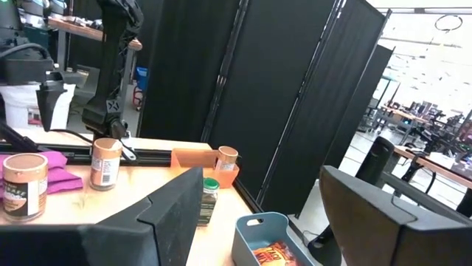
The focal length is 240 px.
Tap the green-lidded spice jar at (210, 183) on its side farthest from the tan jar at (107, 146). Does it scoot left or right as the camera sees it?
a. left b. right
a. left
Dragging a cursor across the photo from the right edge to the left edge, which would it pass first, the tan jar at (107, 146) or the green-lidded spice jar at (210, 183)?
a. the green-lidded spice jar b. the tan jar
a. the green-lidded spice jar
